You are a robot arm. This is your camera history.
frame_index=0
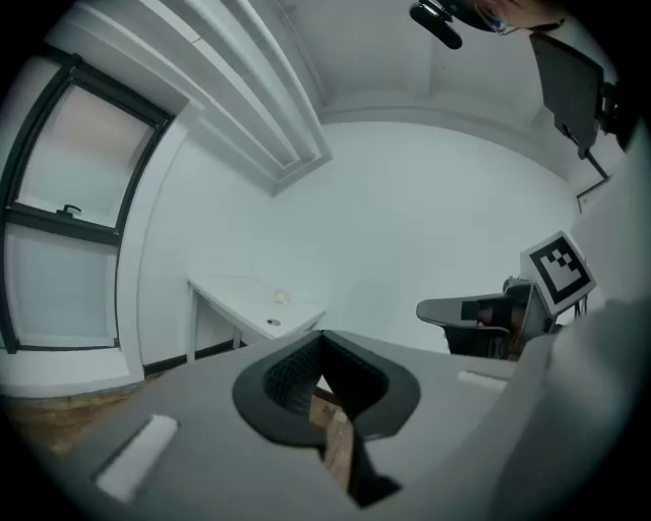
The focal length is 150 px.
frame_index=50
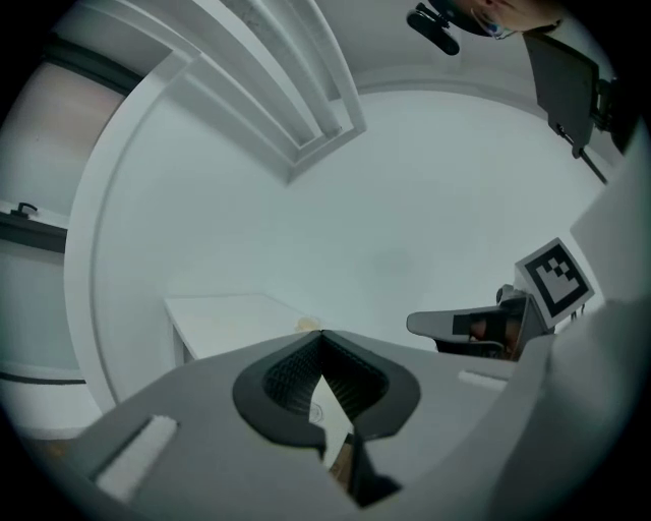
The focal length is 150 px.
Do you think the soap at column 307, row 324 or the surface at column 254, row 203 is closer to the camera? Looks like the soap at column 307, row 324.
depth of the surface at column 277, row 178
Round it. Roughly 38 inches from the viewpoint.
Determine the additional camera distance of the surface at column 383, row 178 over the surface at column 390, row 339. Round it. 5 inches more distance.
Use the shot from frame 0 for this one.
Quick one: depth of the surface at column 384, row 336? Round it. 36 inches or so.
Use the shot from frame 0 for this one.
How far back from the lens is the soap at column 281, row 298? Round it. Around 37 inches.
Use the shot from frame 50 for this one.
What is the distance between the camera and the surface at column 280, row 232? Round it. 40 inches from the camera.
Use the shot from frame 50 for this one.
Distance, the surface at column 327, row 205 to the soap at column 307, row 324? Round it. The distance is about 26 inches.
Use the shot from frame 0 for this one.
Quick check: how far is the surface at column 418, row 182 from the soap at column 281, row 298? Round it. My estimate is 51 inches.
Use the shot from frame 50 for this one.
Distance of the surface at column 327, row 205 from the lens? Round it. 35 inches from the camera.
